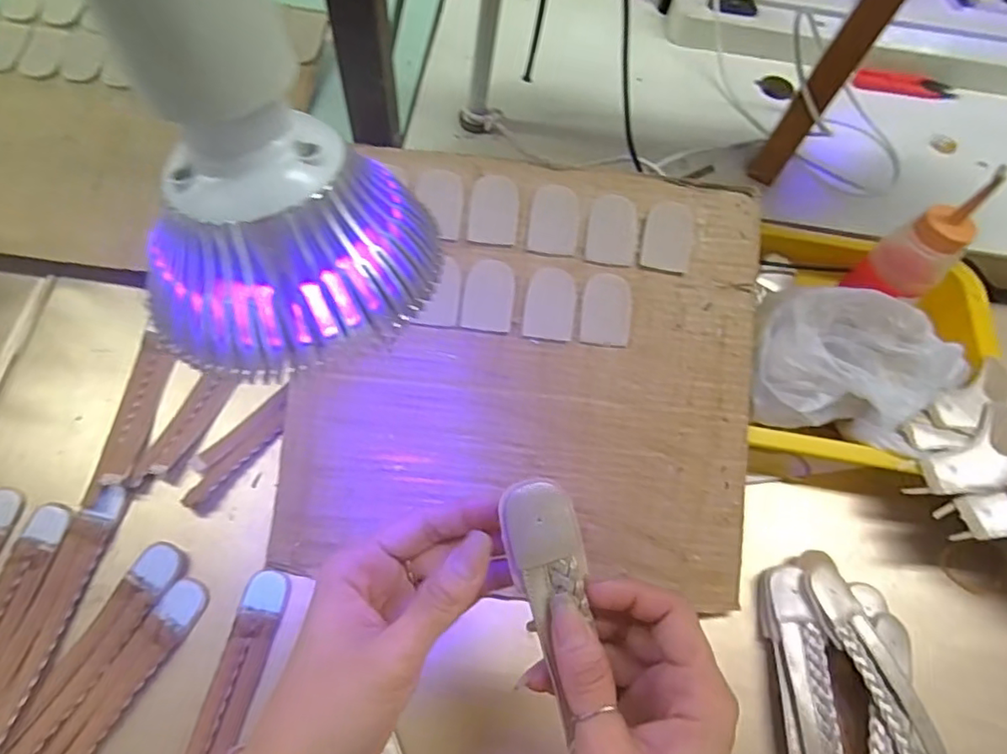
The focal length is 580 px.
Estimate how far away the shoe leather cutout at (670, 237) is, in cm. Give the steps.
Edges: (667, 201), (667, 272)
Actual span: about 4.8 cm
Apparent span = 272 - 201 = 71 px
Depth = focal length * actual span / apparent span = 580 * 4.8 / 71 = 39.2 cm
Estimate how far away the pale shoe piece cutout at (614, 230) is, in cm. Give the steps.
Edges: (610, 194), (610, 265)
Actual span: about 4.8 cm
Apparent span = 265 - 194 = 71 px
Depth = focal length * actual span / apparent span = 580 * 4.8 / 71 = 39.2 cm
